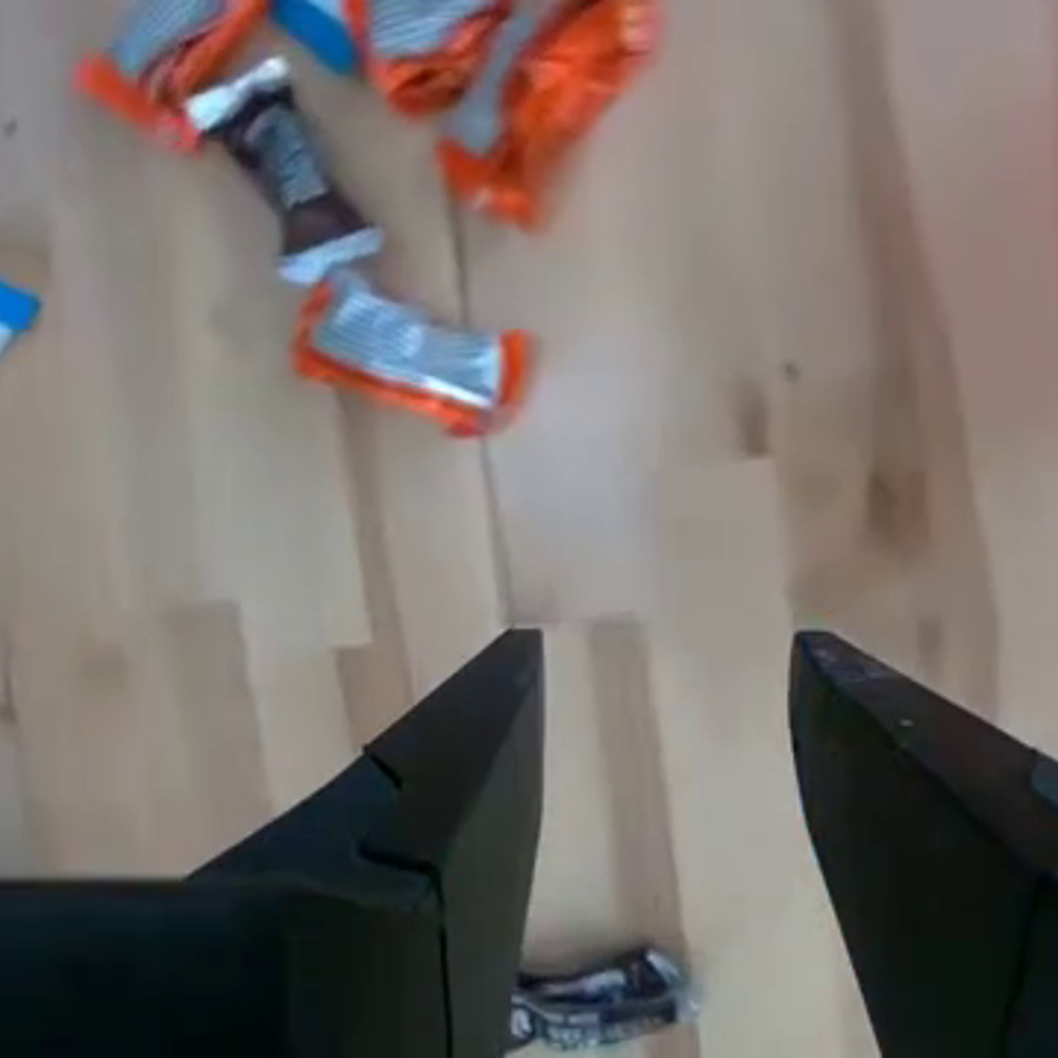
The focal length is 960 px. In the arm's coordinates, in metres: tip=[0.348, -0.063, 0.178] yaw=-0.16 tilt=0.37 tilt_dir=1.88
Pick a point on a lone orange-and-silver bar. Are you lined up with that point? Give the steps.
Lone orange-and-silver bar: at (415, 354)
Where the gripper would land: (740, 565)
Gap right in the picture: about -0.089 m
Gap up in the picture: about 0.062 m
Picture right, in the arm's axes = (cos(yaw), sin(yaw)) = (cos(-0.16), sin(-0.16)) = (0.987, -0.159)
Picture up, in the arm's axes = (-sin(yaw), cos(yaw)) = (0.159, 0.987)
Move = gap right * picture right + gap up * picture up = -0.089 * (0.987, -0.159) + 0.062 * (0.159, 0.987) = (-0.078, 0.075) m
Goal = tip + move = (0.348, -0.063) + (-0.078, 0.075) = (0.270, 0.012) m
Length of the move = sqrt((-0.078)^2 + 0.075^2) = 0.108 m
Lined up (within 0.02 m)? 0.108 >= 0.02, so no
